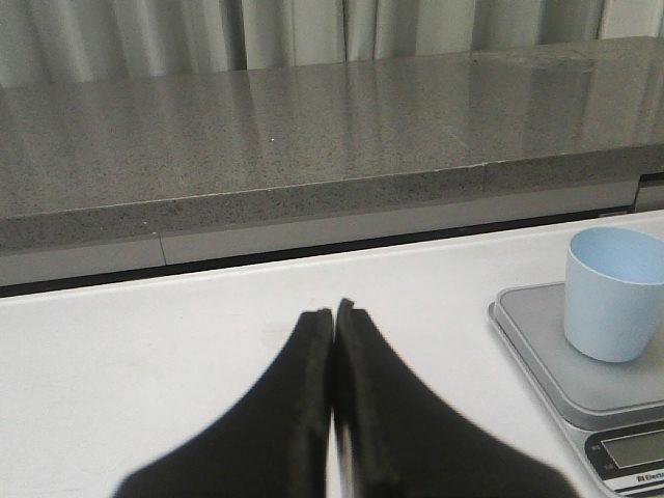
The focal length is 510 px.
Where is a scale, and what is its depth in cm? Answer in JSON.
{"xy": [607, 405], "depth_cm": 35.9}
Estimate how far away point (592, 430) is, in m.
0.359
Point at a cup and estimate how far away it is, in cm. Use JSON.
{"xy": [609, 301], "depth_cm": 35.4}
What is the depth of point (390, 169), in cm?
57.7
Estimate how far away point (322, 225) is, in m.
0.594
